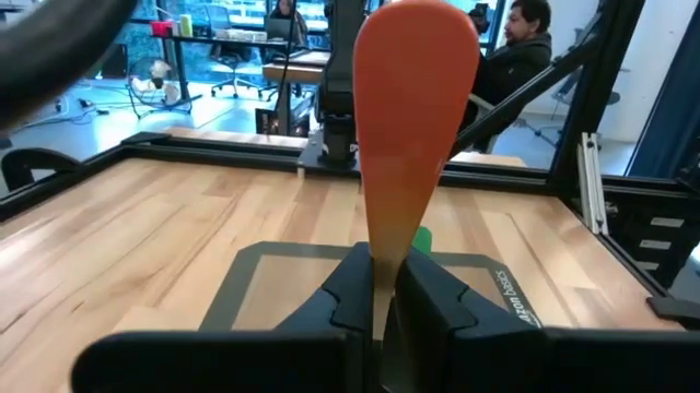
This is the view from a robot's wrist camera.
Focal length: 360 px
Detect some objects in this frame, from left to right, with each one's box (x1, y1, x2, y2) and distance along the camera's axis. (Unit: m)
1. black desk: [154, 36, 287, 104], 4.158 m
2. green object: [179, 14, 194, 37], 4.149 m
3. gray baking mat: [200, 242, 541, 331], 0.372 m
4. office chair: [206, 5, 262, 98], 4.325 m
5. black drawer cabinet: [608, 204, 700, 288], 0.574 m

